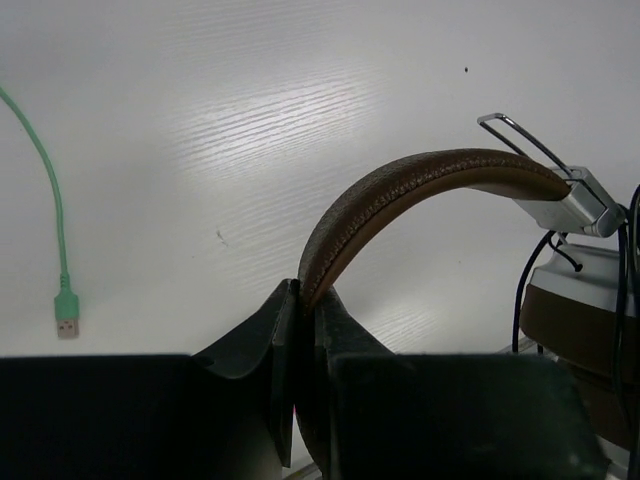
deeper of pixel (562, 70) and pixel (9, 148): pixel (562, 70)
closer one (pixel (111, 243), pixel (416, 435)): pixel (416, 435)
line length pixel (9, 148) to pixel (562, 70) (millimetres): 497
